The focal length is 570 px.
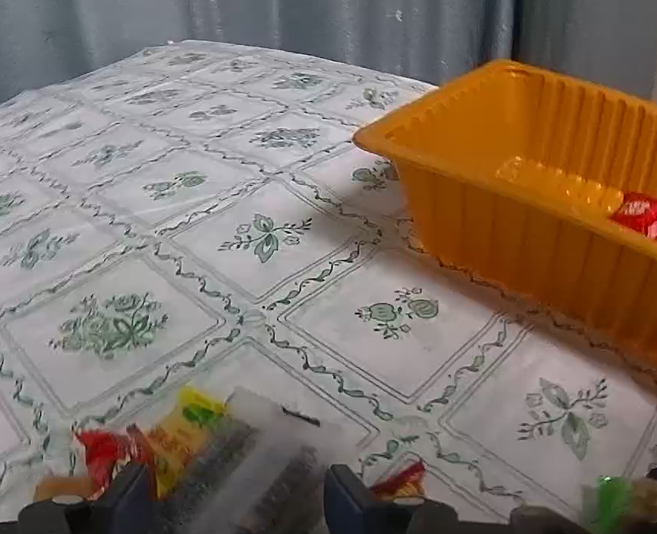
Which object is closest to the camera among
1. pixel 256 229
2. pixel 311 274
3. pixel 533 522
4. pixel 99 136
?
pixel 533 522

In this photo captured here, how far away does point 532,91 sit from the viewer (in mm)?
390

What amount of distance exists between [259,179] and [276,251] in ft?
0.263

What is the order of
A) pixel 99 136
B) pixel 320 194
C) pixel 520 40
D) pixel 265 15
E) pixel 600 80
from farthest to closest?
pixel 520 40
pixel 600 80
pixel 265 15
pixel 99 136
pixel 320 194

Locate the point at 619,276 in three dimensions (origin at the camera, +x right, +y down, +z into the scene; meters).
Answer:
(0.123, 0.001, 0.219)

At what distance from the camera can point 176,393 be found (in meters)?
0.217

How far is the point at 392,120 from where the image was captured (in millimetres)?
286

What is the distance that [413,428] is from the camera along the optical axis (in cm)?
20.7

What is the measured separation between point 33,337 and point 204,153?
7.88 inches

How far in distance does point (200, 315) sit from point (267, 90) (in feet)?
1.036

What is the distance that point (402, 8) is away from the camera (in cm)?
119.2

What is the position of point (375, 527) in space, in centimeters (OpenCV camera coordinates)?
(1.0, 4.6, 9.5)

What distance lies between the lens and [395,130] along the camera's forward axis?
28.0cm

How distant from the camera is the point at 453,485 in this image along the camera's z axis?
0.186m

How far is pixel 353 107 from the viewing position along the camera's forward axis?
47.3 cm

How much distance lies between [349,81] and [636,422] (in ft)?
1.349

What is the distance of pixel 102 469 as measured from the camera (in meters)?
0.159

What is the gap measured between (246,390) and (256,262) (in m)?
0.089

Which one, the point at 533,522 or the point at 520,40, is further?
the point at 520,40

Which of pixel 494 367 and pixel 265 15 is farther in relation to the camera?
pixel 265 15

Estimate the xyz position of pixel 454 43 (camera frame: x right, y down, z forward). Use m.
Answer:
(0.312, -0.536, 1.272)

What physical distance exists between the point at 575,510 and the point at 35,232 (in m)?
0.317

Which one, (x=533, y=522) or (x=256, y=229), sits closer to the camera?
(x=533, y=522)
